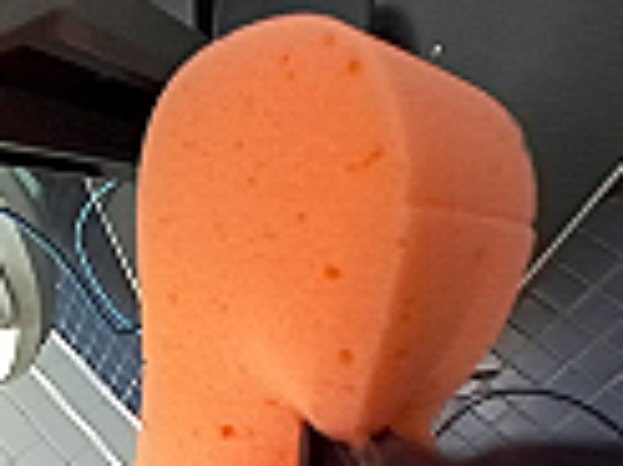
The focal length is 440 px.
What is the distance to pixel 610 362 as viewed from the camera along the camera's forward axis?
0.668m

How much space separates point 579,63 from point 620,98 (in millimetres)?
37

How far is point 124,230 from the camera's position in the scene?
0.511m

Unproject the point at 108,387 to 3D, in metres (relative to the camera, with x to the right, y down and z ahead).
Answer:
(-0.601, 0.459, 1.248)

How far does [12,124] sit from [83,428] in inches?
50.14

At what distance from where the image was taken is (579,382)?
0.690m

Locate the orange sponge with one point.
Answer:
(341,235)

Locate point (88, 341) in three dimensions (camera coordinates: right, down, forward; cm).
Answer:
(-65.5, 32.1, 123.3)

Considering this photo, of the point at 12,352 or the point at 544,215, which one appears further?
the point at 12,352

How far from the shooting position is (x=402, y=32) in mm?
384

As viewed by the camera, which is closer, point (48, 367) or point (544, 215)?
point (544, 215)

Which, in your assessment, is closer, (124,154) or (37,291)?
(124,154)

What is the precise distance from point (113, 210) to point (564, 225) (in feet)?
1.512

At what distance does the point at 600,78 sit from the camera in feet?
1.111

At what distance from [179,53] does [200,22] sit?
10.71 inches

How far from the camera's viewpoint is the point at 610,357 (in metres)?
0.666

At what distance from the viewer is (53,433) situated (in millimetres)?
1111

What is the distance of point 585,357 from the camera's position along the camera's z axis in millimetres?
679
